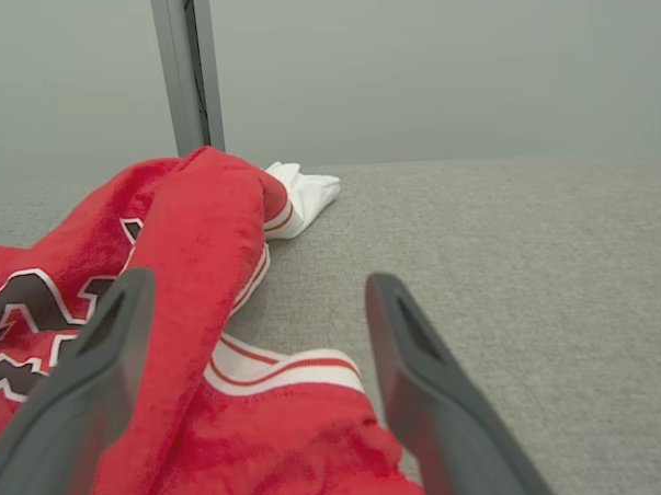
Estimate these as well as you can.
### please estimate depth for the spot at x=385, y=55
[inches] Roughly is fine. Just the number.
25

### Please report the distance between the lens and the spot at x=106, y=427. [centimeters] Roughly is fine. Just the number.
8

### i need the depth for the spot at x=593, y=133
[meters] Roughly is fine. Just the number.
0.70

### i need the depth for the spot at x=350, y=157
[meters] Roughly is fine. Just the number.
0.70

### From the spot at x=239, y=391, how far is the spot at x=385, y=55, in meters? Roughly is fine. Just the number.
0.54

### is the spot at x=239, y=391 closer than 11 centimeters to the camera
no

